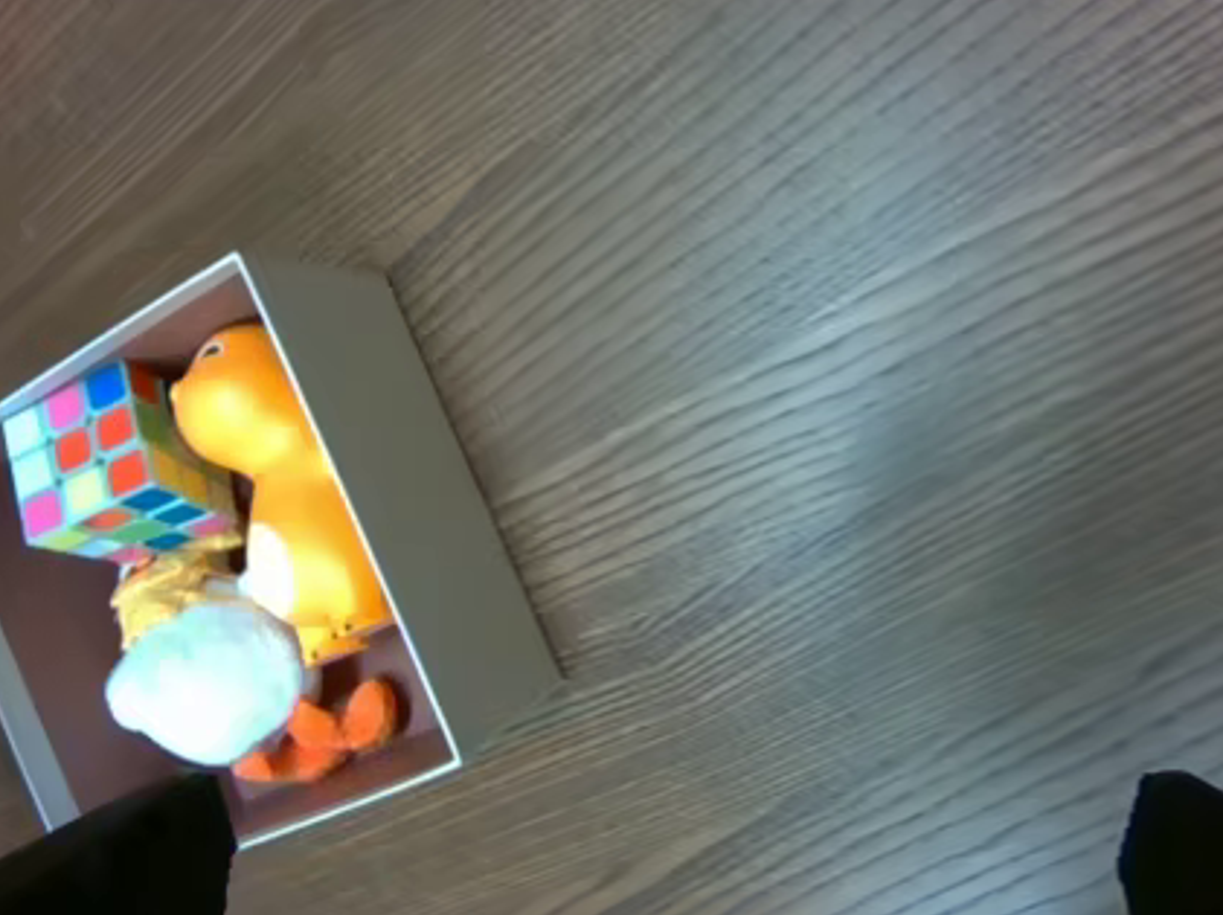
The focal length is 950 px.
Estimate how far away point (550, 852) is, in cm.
41.4
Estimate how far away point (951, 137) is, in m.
0.336
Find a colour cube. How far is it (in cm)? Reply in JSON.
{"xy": [126, 498], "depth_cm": 36.2}
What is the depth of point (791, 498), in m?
0.366
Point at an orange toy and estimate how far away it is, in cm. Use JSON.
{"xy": [312, 582], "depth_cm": 34.9}
